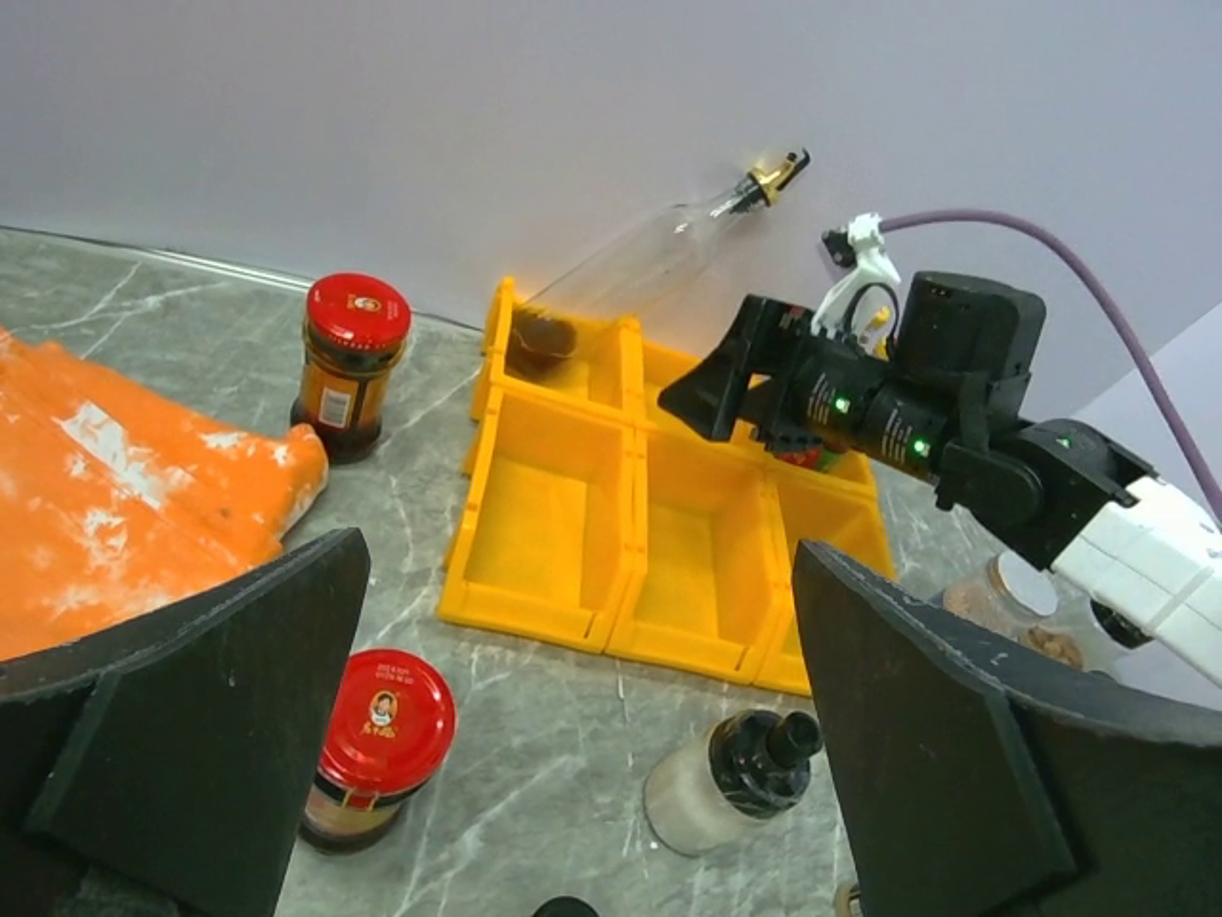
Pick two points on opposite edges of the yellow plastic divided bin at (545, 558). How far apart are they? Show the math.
Real span ≈ 17.5 cm
Opposite edges: (529, 634), (577, 413)
Span in the image = √((577 − 529)² + (634 − 413)²) = 226 px
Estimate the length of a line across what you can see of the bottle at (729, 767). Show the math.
Real span ≈ 5.9 cm
Opposite edges: (710, 733), (762, 824)
Span in the image = √((762 − 710)² + (824 − 733)²) = 105 px
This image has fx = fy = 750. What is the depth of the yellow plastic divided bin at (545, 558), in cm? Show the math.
Depth = focal length × real span ÷ span in the image = 750 × 17.5 ÷ 226 = 58.1 cm
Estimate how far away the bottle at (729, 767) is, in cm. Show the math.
Depth = focal length × real span ÷ span in the image = 750 × 5.9 ÷ 105 = 42.1 cm
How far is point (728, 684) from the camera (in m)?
0.584
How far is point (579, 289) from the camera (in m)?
0.717
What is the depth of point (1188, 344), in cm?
81.6
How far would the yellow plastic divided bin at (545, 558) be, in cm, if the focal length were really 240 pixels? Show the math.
Depth = focal length × real span ÷ span in the image = 240 × 17.5 ÷ 226 = 18.6 cm
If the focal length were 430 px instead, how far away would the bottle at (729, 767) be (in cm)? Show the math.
Depth = focal length × real span ÷ span in the image = 430 × 5.9 ÷ 105 = 24.2 cm
